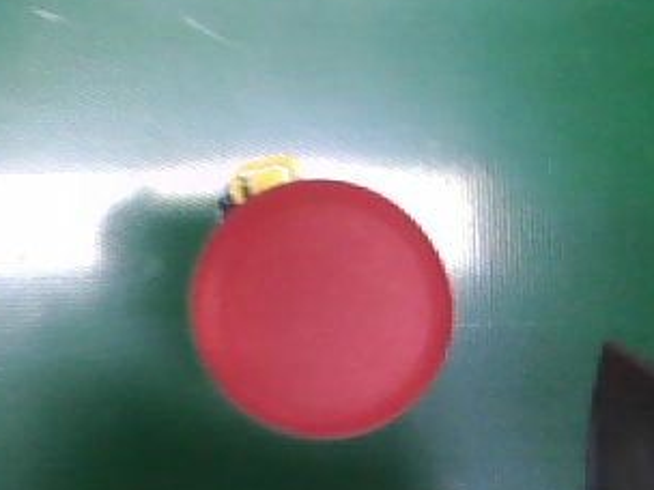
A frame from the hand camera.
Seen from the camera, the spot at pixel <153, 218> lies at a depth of 8.8 inches.
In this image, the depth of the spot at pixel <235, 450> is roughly 8.9 inches.
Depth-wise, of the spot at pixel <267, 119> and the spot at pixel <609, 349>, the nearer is the spot at pixel <609, 349>.
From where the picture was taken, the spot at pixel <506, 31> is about 9.0 inches away.
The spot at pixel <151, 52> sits 8.7 inches from the camera.
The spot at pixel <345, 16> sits 8.9 inches from the camera.
